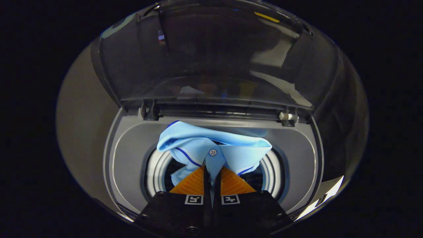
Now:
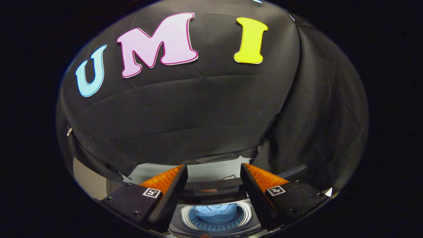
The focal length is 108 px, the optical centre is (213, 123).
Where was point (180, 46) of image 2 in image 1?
out of view
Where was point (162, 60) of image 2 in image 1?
out of view
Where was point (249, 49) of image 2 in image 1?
out of view
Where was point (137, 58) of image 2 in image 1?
out of view
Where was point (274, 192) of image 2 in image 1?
on the gripper
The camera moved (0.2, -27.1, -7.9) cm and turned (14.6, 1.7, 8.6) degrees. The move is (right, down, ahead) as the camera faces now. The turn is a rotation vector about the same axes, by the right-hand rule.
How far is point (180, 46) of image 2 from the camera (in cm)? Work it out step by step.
Same point in image 1: out of view, so can't triangulate
Depth: about 30.2 cm
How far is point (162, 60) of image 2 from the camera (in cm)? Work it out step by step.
Same point in image 1: out of view, so can't triangulate
Depth: about 33.0 cm
